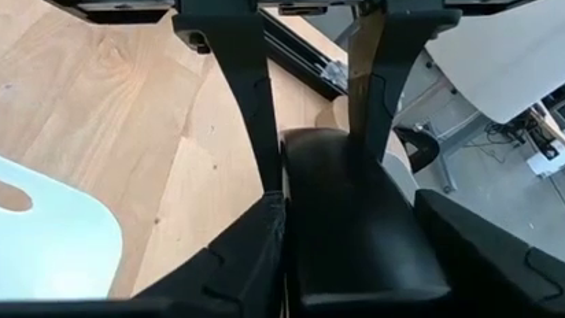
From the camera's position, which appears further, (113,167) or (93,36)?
(93,36)

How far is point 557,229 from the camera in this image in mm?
3474

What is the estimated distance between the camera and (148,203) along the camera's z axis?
333mm

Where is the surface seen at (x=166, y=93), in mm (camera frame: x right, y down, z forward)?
(-106, -60, 412)

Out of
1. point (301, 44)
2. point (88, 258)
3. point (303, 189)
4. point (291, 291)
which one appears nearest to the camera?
point (291, 291)

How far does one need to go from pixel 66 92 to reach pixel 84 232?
6.94 inches

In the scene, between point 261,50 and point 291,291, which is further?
point 261,50

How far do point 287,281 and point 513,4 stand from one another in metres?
0.162

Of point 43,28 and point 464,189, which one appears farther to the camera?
point 464,189

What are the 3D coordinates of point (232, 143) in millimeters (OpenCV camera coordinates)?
(-48, -16, 434)

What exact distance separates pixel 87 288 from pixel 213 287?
0.157 metres

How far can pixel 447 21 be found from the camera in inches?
5.83

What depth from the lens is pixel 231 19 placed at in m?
0.145

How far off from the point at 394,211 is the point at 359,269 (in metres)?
0.022

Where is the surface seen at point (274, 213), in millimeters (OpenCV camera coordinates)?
(-1, 11, 91)

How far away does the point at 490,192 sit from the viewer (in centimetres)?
299.9

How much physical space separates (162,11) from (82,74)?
0.745ft

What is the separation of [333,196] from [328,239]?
18mm

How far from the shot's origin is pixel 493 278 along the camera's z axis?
0.217ft

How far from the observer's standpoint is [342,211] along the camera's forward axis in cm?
9.5

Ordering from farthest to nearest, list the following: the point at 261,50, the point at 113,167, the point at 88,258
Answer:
the point at 113,167
the point at 88,258
the point at 261,50

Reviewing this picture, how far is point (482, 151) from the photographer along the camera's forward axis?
3.436 meters

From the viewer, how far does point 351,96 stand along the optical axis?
0.184 meters
